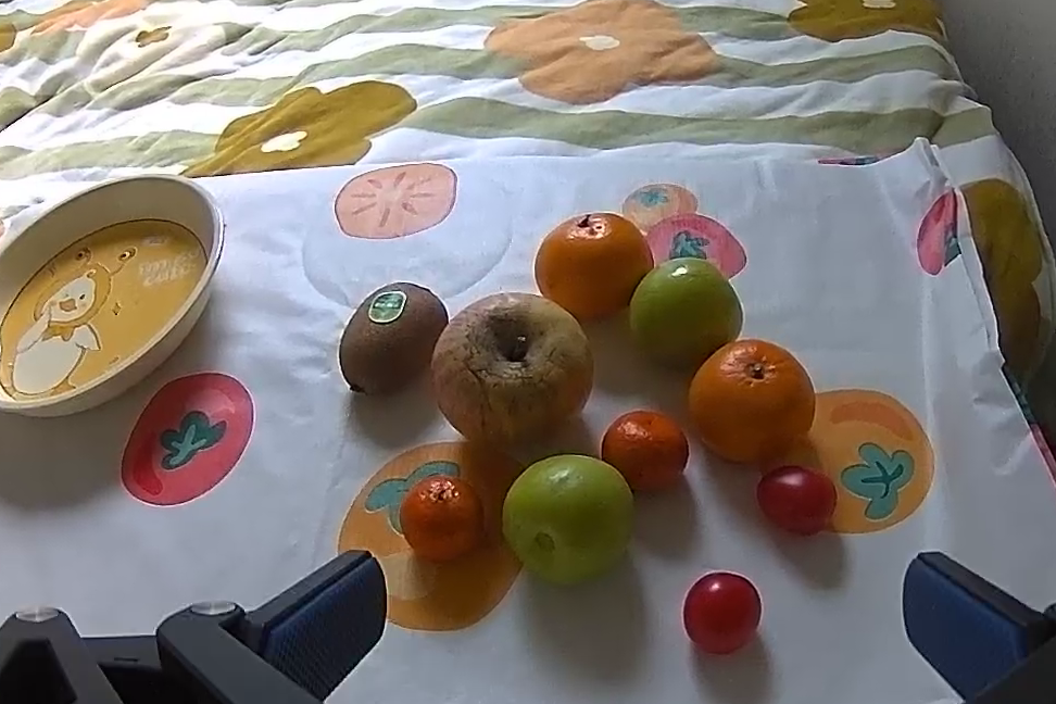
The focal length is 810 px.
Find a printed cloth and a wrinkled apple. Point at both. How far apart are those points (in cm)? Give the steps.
Printed cloth: pixel (455, 687), depth: about 31.0 cm
Wrinkled apple: pixel (514, 365), depth: about 35.1 cm
Gap across the image: about 13.4 cm
Depth gap = 35.1 - 31.0 = 4.1 cm
Straight-line distance = sqrt(gap across the image^2 + depth gap^2) = sqrt(13.4^2 + 4.1^2) = 14.0 cm
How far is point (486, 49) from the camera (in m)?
0.981
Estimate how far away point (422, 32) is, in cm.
101.3
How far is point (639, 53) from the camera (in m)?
0.982
